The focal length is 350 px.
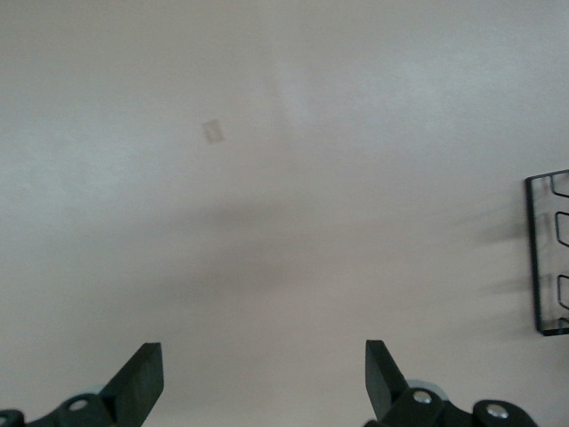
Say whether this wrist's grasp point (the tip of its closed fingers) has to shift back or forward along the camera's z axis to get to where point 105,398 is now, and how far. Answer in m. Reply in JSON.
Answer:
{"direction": "back", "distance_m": 0.052}

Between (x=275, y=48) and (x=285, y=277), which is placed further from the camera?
(x=285, y=277)

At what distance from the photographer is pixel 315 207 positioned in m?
0.481

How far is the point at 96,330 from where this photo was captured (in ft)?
1.799

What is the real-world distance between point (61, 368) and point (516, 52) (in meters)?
0.815

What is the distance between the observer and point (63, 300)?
543mm

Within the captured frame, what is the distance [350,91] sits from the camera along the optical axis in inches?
17.64

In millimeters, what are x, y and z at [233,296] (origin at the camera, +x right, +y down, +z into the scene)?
(-81, 119, 517)

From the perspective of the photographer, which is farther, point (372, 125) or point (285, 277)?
point (285, 277)

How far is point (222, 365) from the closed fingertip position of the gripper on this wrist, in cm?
42.4

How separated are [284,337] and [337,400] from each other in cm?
13.4

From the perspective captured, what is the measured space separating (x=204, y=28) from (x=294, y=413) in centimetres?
58.0

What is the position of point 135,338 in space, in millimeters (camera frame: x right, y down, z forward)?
(-241, 193, 545)

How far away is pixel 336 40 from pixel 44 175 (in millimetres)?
458

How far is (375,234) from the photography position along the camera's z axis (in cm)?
48.2

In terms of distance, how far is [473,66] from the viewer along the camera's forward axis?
430 mm

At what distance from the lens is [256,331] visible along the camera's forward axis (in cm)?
52.5

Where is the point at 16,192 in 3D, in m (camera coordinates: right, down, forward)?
(-0.407, -0.037, 0.513)

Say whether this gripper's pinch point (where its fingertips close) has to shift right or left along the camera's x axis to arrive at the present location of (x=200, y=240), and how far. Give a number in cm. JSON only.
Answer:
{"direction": "left", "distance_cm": 11.7}

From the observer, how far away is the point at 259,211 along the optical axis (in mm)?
489

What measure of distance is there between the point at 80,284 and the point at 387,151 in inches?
19.74

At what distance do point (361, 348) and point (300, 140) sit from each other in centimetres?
31.9

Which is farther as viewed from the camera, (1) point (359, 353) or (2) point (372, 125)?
(1) point (359, 353)

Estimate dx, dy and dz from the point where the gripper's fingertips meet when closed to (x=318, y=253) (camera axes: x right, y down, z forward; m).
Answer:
(0.055, -0.011, 0.329)

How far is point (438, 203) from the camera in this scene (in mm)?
466
